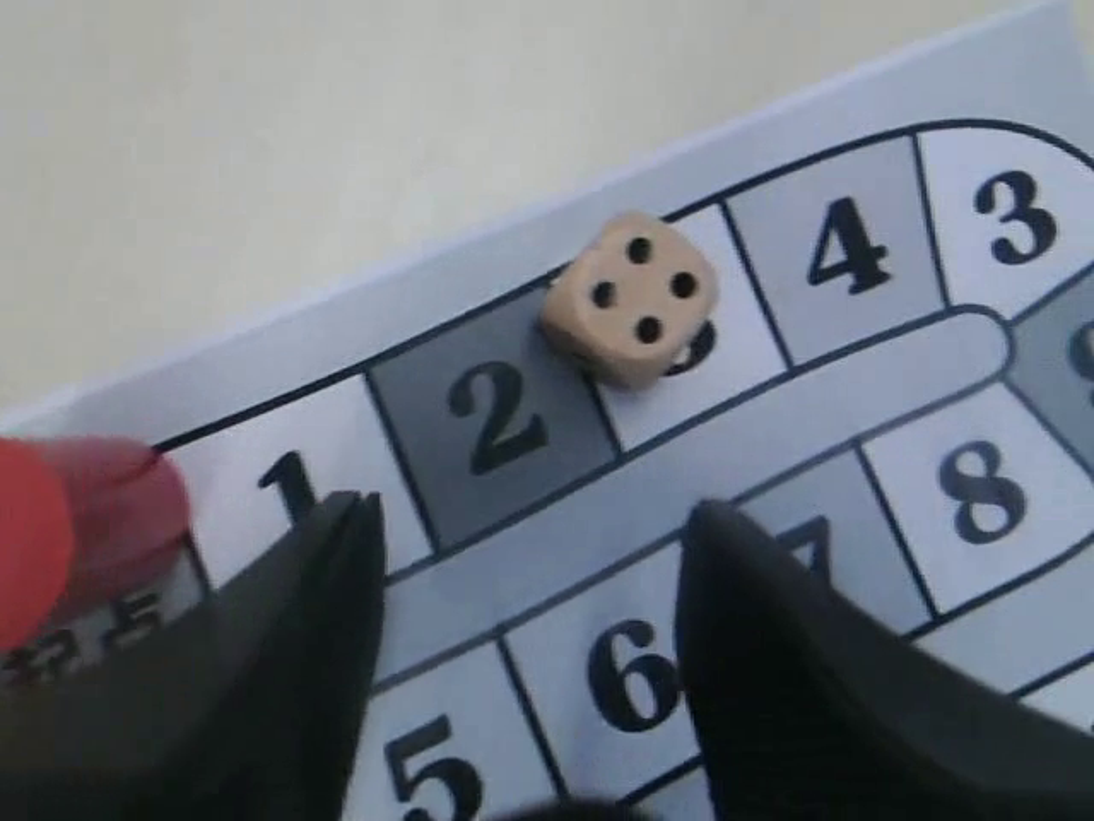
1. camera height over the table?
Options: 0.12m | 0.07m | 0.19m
0.19m
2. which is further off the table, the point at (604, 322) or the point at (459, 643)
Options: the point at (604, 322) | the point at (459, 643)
the point at (604, 322)
